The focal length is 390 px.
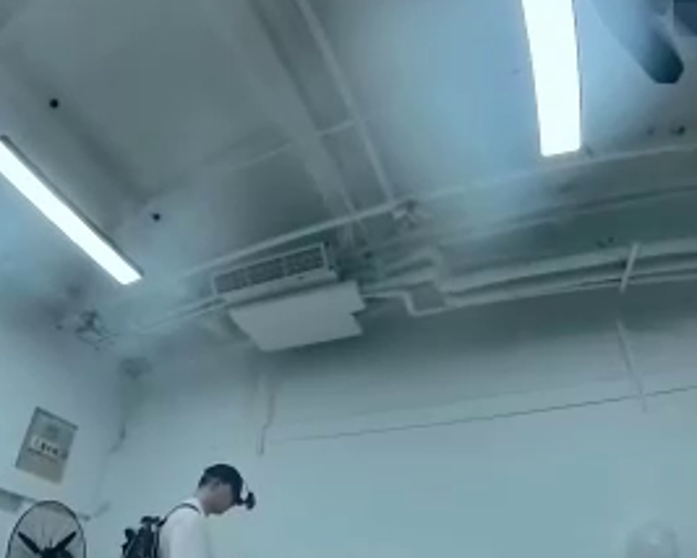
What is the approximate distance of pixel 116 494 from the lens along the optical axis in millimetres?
2998

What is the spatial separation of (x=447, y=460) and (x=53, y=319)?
11.971ft

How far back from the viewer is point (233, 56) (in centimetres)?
215.6

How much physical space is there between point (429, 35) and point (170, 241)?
92.36 inches

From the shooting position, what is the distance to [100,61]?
6.870 feet

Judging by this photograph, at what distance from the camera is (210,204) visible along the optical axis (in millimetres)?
2884

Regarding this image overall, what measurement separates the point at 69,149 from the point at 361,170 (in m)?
2.028

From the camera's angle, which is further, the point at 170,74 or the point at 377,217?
the point at 377,217

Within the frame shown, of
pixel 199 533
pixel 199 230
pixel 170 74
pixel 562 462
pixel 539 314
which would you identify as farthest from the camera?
pixel 199 230

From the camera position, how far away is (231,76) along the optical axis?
7.349 feet

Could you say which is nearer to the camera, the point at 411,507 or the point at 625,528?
the point at 625,528

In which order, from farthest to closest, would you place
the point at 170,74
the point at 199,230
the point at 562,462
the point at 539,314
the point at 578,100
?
the point at 199,230
the point at 539,314
the point at 170,74
the point at 562,462
the point at 578,100

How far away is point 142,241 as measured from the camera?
10.142 ft

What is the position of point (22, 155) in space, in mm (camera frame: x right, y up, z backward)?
(-1781, 781, -1874)

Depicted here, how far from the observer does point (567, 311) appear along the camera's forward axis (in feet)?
8.621

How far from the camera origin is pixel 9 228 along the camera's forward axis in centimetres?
274.8

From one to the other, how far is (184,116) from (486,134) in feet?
6.196

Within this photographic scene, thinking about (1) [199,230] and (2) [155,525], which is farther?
(1) [199,230]

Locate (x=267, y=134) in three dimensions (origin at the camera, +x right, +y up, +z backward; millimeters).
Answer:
(-506, 929, -2509)

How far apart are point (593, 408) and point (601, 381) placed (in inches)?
7.74

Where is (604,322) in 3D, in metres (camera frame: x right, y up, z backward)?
(1.792, -0.229, -2.460)

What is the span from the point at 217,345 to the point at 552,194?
3.220 metres

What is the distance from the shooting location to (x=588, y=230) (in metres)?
2.802
